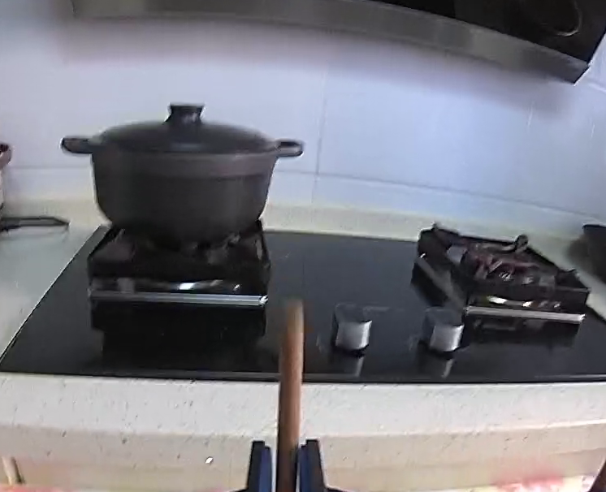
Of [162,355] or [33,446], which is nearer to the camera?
[33,446]

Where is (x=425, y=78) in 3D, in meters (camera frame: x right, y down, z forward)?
(0.230, -0.324, 0.900)

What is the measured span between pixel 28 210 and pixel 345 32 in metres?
0.663

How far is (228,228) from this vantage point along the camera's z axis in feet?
1.939

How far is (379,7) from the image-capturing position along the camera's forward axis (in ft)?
2.445

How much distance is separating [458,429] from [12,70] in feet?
3.007

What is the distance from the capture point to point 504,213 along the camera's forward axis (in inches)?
39.79

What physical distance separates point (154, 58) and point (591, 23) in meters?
0.781

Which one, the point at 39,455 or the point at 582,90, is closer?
the point at 39,455

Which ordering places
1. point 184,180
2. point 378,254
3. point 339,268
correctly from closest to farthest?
1. point 184,180
2. point 339,268
3. point 378,254

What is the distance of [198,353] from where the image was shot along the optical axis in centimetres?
47.4

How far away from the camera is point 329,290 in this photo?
0.649 metres

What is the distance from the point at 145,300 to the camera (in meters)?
0.557

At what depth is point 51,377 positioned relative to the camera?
0.404 m

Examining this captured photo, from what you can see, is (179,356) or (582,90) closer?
(179,356)

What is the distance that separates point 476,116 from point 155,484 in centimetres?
86.2

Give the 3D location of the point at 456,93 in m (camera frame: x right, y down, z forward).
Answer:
(0.296, -0.304, 0.917)

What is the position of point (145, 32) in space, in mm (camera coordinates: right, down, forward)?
(-269, -390, 806)

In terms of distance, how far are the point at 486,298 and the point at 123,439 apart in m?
0.483

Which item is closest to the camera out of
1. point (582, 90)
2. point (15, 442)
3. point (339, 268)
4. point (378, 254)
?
point (15, 442)

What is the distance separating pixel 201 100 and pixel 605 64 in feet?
2.840

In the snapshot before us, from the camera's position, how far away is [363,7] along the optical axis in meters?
0.746

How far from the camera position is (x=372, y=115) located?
91.3 cm
